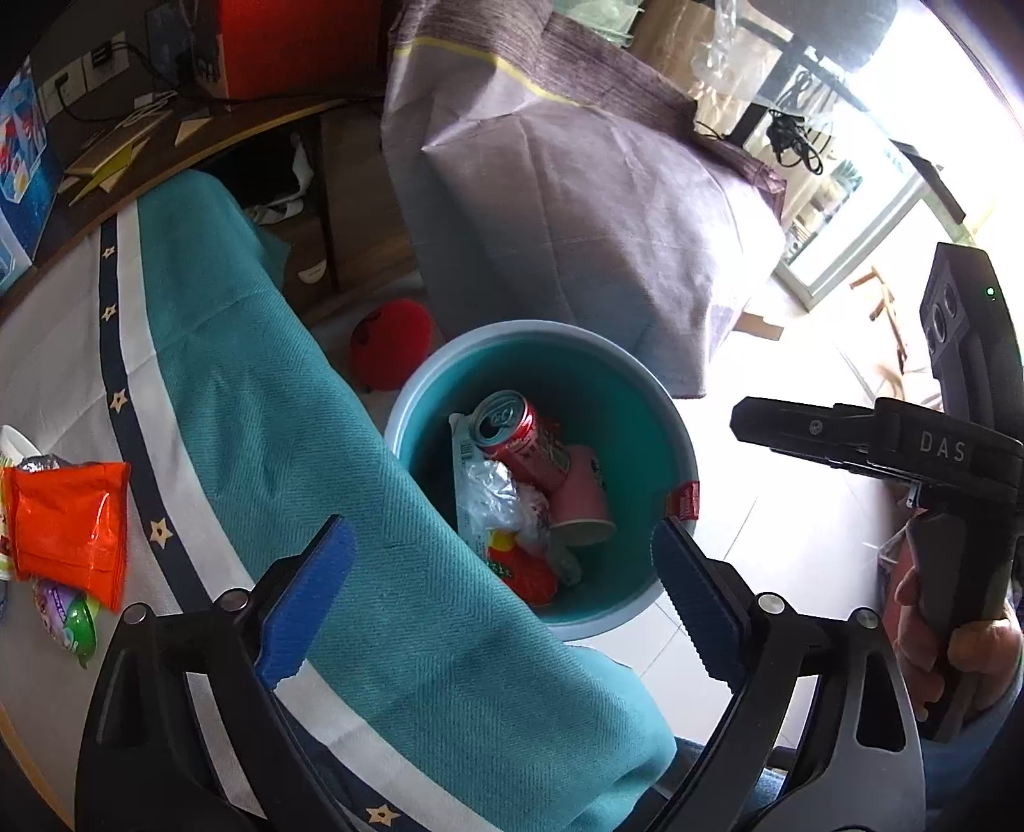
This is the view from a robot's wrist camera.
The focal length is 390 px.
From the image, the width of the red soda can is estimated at 46 millimetres.
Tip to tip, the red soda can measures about 102 millimetres.
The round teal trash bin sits 346 millimetres from the camera.
